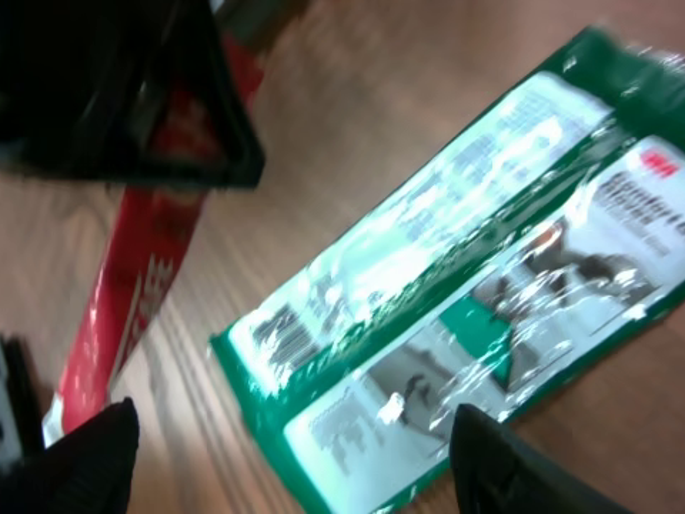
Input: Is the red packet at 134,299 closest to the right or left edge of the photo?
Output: left
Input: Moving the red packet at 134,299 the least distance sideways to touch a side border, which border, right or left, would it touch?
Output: left
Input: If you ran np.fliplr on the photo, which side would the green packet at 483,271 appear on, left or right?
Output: left
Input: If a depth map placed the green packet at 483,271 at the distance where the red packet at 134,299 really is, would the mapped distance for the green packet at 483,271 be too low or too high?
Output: too low
